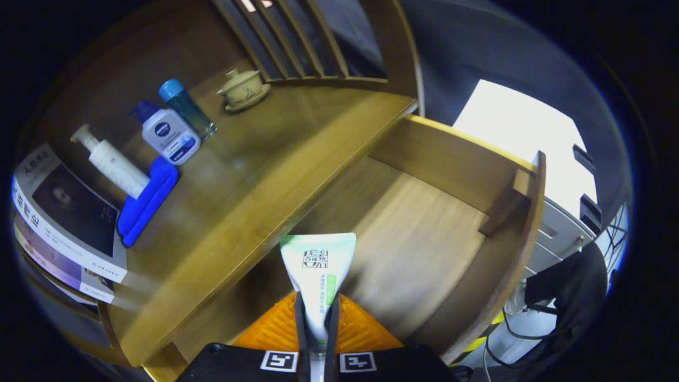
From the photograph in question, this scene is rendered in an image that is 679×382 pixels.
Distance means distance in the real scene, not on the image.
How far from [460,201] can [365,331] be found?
0.726 ft

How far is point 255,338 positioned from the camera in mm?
71

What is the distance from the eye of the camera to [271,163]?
190mm

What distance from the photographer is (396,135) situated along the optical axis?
9.34 inches

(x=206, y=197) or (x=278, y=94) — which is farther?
(x=278, y=94)

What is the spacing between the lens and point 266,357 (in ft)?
0.172

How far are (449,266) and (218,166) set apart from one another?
290 millimetres

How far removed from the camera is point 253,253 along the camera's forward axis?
129 mm

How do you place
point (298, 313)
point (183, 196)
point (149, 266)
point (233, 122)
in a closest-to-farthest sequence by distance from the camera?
point (298, 313) < point (149, 266) < point (183, 196) < point (233, 122)

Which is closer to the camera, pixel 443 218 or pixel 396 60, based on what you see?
pixel 396 60

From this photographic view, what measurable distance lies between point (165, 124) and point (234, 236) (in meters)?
0.227

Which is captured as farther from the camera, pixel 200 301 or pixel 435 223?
pixel 435 223

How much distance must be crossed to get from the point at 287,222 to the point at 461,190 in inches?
7.99

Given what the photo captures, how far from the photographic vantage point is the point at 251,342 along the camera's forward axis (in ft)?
0.220

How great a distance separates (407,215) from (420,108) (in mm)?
144

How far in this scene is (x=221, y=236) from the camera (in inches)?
5.67

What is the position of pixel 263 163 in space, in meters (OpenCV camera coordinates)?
(-0.072, -0.031, 0.192)

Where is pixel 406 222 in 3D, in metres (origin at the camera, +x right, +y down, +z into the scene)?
(0.081, 0.041, 0.241)

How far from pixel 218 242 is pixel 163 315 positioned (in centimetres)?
10.1

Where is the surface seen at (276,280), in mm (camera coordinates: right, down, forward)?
(-75, 122, 224)

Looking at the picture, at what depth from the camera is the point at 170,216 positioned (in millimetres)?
181

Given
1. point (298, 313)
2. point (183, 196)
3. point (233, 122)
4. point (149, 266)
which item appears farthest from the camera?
point (233, 122)

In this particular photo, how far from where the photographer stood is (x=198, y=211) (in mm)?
173
